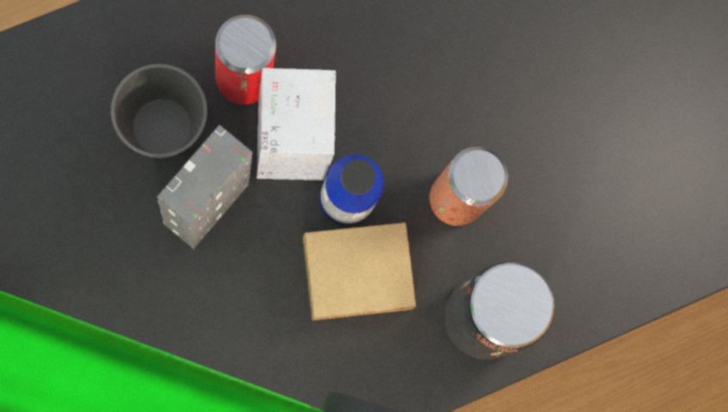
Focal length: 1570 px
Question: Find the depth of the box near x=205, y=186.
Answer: I'd estimate 1.31 meters.

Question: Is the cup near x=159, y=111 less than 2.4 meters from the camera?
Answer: yes

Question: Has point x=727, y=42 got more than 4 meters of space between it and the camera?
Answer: no

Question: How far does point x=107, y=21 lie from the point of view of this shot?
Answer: Its depth is about 1.50 meters.

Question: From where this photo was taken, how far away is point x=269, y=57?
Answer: Its depth is about 1.38 meters.

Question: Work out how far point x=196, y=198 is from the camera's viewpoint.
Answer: Roughly 1.31 meters from the viewpoint.

